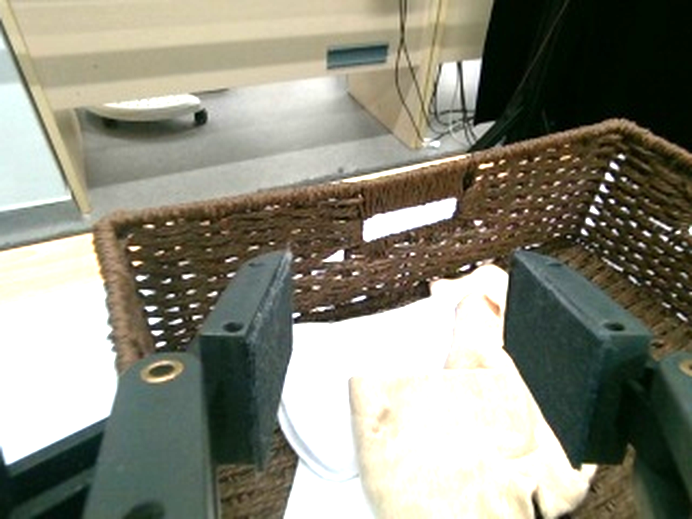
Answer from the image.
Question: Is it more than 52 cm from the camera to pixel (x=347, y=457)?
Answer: No

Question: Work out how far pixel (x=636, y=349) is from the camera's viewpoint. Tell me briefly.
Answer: In camera coordinates, pixel (x=636, y=349) has a depth of 6.9 cm.

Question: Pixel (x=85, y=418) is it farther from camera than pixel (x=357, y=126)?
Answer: No

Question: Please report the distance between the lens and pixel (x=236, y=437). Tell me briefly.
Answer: In camera coordinates, pixel (x=236, y=437) has a depth of 7.5 cm.

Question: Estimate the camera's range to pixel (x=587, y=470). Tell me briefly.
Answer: The scene depth at pixel (x=587, y=470) is 25.2 cm.

